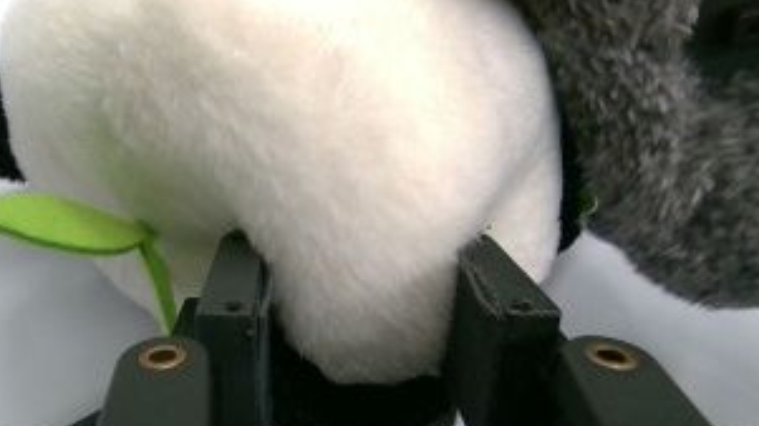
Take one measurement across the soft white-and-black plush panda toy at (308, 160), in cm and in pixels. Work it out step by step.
True span ~ 11.6 cm
Edges: (16, 160), (558, 160)
Apparent span = 558 - 16 = 542 px
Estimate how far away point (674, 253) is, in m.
0.137
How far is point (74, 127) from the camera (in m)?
0.097
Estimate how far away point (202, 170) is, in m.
0.088
